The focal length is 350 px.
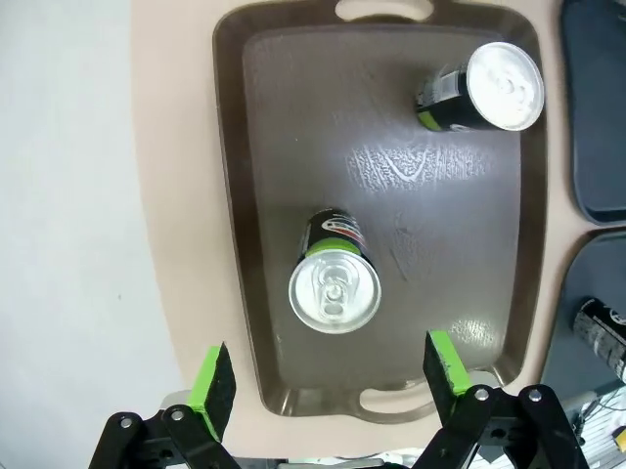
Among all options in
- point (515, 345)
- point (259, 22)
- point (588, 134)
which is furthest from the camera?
point (515, 345)

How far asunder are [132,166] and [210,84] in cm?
10.6

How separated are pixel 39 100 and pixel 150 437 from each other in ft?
1.23

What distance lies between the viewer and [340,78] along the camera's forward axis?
0.28 m

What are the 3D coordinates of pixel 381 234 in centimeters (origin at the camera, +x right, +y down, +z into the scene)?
(6.1, -0.4, 31.1)

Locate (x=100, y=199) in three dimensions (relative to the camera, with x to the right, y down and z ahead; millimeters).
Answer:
(-210, -39, 307)

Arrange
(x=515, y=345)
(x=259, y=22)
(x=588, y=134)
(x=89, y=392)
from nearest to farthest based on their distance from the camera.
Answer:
(x=259, y=22)
(x=588, y=134)
(x=515, y=345)
(x=89, y=392)

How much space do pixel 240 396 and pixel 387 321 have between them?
184 mm

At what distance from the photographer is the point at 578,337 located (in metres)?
0.35

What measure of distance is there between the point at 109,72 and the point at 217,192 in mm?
164

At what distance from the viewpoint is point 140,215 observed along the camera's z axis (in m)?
0.31

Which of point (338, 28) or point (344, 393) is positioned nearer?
point (338, 28)

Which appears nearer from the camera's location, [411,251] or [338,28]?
[338,28]

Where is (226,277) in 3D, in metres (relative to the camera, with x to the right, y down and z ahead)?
(-0.081, 0.036, 0.327)

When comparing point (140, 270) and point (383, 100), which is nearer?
point (383, 100)

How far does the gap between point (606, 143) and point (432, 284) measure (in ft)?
0.85

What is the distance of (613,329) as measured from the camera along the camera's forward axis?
0.27 metres

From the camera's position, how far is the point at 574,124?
27.8cm

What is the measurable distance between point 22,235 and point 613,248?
27.77 inches

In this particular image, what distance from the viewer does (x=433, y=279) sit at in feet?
1.06

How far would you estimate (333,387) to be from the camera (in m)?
0.36

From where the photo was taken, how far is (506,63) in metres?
0.16

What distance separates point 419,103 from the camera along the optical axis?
266 mm
